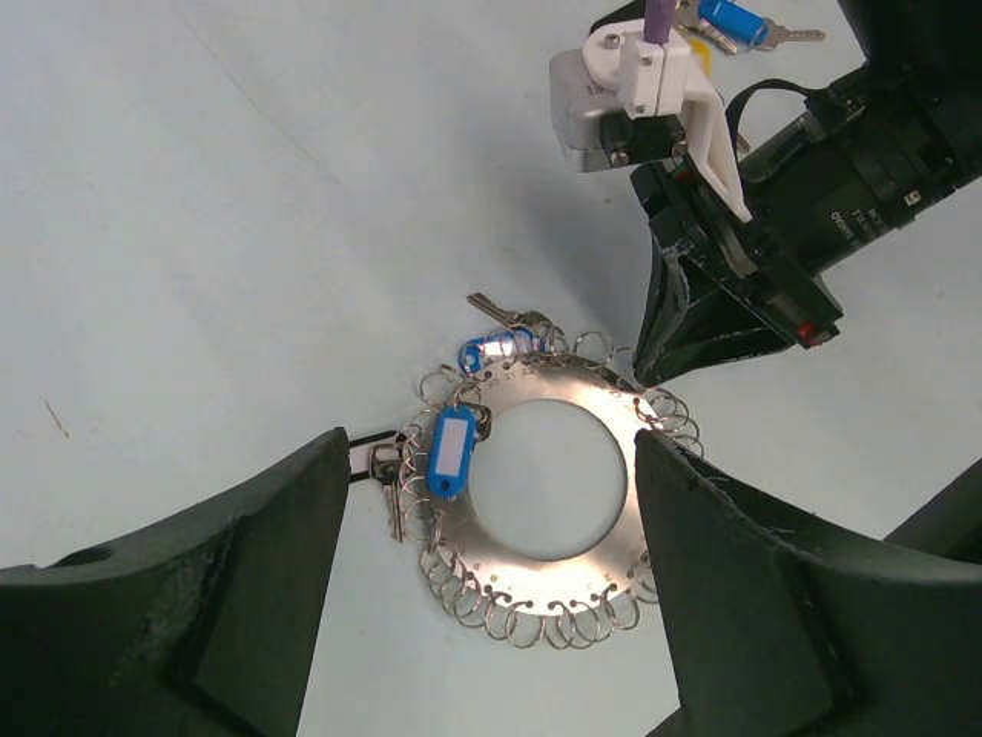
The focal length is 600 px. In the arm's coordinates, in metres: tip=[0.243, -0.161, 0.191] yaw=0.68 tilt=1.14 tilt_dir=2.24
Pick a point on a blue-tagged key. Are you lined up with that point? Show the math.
Blue-tagged key: pixel (454, 436)
Going straight down, the gripper lands at: (483, 489)
Error right in the picture: about -0.015 m
Error up in the picture: about 0.026 m
Picture right, in the arm's axes = (cos(yaw), sin(yaw)) = (cos(0.68), sin(0.68)) = (0.778, 0.629)
Picture up, in the arm's axes = (-sin(yaw), cos(yaw)) = (-0.629, 0.778)
Move = error right * picture right + error up * picture up = -0.015 * (0.778, 0.629) + 0.026 * (-0.629, 0.778) = (-0.028, 0.011) m
New position = tip + move = (0.243, -0.161) + (-0.028, 0.011) = (0.215, -0.150) m
Length of the move = sqrt((-0.028)^2 + 0.011^2) = 0.030 m
Lined up (within 0.02 m)? 0.030 >= 0.02, so no
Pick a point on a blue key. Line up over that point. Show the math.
Blue key: pixel (744, 26)
Going straight down, the gripper lands at: (483, 489)
Error right in the picture: about 0.166 m
Error up in the picture: about 0.290 m
Picture right, in the arm's axes = (cos(yaw), sin(yaw)) = (cos(0.68), sin(0.68)) = (0.778, 0.629)
Picture up, in the arm's axes = (-sin(yaw), cos(yaw)) = (-0.629, 0.778)
Move = error right * picture right + error up * picture up = 0.166 * (0.778, 0.629) + 0.290 * (-0.629, 0.778) = (-0.053, 0.330) m
New position = tip + move = (0.243, -0.161) + (-0.053, 0.330) = (0.190, 0.169) m
Length of the move = sqrt((-0.053)^2 + 0.330^2) = 0.334 m
Lined up before the move (within 0.02 m)? 0.334 >= 0.02, so no
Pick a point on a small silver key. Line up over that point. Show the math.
Small silver key: pixel (778, 34)
Going straight down, the gripper lands at: (483, 489)
Error right in the picture: about 0.193 m
Error up in the picture: about 0.293 m
Picture right, in the arm's axes = (cos(yaw), sin(yaw)) = (cos(0.68), sin(0.68)) = (0.778, 0.629)
Picture up, in the arm's axes = (-sin(yaw), cos(yaw)) = (-0.629, 0.778)
Move = error right * picture right + error up * picture up = 0.193 * (0.778, 0.629) + 0.293 * (-0.629, 0.778) = (-0.034, 0.349) m
New position = tip + move = (0.243, -0.161) + (-0.034, 0.349) = (0.209, 0.188) m
Length of the move = sqrt((-0.034)^2 + 0.349^2) = 0.351 m
Lined up before the move (within 0.02 m)? 0.351 >= 0.02, so no
